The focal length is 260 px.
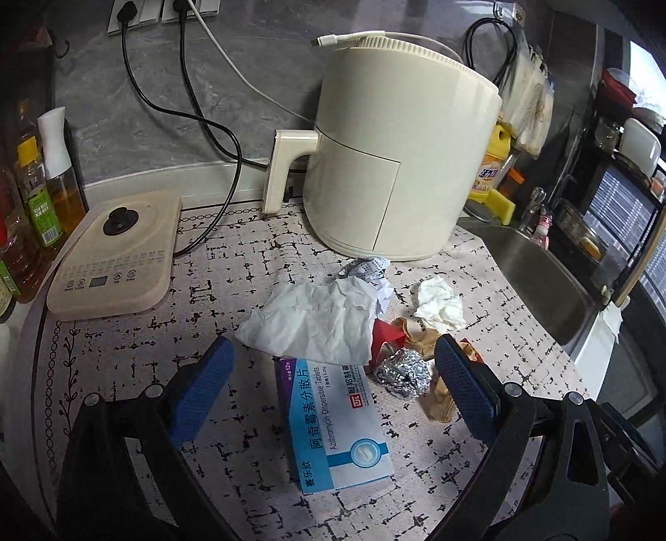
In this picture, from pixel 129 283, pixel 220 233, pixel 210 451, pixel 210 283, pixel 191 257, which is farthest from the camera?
pixel 220 233

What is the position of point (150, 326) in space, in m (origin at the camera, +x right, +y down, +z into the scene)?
(-0.176, 0.057, 0.197)

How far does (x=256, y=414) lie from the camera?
0.17 metres

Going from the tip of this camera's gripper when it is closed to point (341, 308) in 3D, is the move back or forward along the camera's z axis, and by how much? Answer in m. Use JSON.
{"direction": "forward", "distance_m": 0.073}

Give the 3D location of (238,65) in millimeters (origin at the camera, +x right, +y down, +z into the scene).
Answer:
(-140, -296, 273)

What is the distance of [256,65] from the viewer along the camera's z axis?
284 millimetres

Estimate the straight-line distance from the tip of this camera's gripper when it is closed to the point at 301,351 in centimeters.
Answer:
7.0

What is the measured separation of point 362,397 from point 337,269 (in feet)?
0.53

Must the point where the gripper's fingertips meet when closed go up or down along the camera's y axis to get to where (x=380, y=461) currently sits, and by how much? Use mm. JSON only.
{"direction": "down", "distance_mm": 97}

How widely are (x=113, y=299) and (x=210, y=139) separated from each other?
28.6cm

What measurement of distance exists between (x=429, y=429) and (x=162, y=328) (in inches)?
10.14

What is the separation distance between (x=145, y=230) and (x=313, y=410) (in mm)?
277

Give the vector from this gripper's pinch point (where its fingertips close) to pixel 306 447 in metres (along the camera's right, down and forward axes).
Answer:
(-0.017, 0.083, 0.005)

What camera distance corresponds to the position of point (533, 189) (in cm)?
48.4

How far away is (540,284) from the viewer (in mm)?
500

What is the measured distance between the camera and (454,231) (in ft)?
1.32

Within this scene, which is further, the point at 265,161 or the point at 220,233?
the point at 265,161

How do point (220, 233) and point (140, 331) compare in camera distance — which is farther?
point (220, 233)

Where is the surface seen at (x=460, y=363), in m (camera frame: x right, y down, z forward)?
(0.049, 0.037, 0.086)

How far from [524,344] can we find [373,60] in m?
0.36

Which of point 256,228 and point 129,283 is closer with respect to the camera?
point 129,283

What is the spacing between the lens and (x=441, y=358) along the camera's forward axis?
0.340ft

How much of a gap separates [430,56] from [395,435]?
323 mm

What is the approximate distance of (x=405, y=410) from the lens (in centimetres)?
18.8

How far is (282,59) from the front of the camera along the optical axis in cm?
29.1

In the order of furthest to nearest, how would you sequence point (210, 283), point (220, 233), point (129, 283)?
1. point (220, 233)
2. point (210, 283)
3. point (129, 283)

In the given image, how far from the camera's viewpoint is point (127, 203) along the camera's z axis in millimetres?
286
